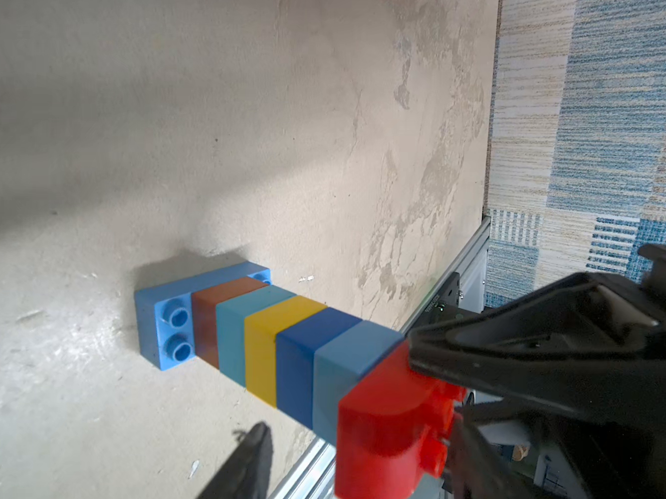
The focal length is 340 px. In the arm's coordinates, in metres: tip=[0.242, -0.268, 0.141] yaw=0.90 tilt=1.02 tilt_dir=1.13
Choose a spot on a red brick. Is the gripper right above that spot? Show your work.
Red brick: at (382, 441)
Spot straight below the gripper: (367, 439)
Offset right in the picture: about 0.001 m
Offset up in the picture: about 0.000 m
Picture right, in the arm's axes = (cos(yaw), sin(yaw)) = (cos(0.90), sin(0.90)) = (0.622, 0.783)
Picture up, in the arm's axes = (-sin(yaw), cos(yaw)) = (-0.783, 0.622)
Move = offset right * picture right + offset up * picture up = 0.001 * (0.622, 0.783) + 0.000 * (-0.783, 0.622) = (0.001, 0.001) m
New position = tip + move = (0.242, -0.268) + (0.001, 0.001) = (0.243, -0.267) m
Length of the move = sqrt(0.001^2 + 0.001^2) = 0.001 m
Lined up (within 0.02 m)? 0.001 < 0.02, so yes
